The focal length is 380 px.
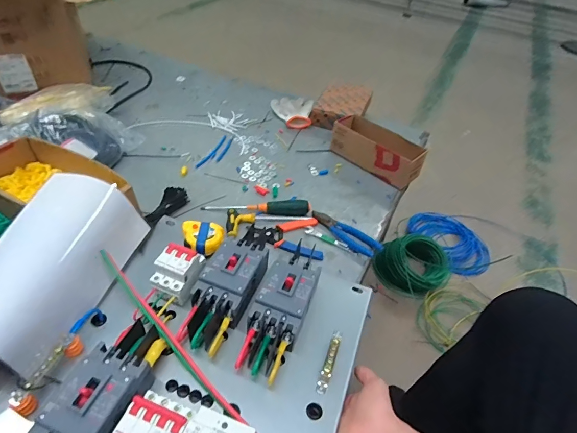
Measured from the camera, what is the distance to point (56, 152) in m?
0.76

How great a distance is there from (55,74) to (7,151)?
46.8 cm

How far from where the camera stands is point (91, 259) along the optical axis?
1.947 ft

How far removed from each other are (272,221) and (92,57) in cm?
104.9

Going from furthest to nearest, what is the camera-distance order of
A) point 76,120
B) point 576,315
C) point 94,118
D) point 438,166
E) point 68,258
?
point 438,166 → point 94,118 → point 76,120 → point 68,258 → point 576,315

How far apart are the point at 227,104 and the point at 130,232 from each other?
24.64 inches

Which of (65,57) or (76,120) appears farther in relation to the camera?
(65,57)

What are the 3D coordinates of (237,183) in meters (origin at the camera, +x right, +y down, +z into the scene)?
(-0.119, -0.077, 0.888)

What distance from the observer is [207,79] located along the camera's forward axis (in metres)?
1.29

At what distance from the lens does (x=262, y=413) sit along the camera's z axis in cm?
50.0

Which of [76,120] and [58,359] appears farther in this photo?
[76,120]

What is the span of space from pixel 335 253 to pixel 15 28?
40.02 inches

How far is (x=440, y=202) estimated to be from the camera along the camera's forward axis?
1.83 metres

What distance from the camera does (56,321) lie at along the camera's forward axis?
0.53m

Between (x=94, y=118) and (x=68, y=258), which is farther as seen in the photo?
(x=94, y=118)

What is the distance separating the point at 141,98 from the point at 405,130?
2.658 feet

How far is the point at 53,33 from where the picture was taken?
1040 millimetres

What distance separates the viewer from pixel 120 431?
16.25 inches

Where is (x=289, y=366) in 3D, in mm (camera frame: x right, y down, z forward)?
(1, 218, 551)

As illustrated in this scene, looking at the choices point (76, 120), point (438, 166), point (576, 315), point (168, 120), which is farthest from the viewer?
point (438, 166)

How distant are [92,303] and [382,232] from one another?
1.846 ft

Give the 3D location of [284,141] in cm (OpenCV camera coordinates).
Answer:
(-1.0, -20.6, 103.7)

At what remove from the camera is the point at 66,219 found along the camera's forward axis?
58.7cm
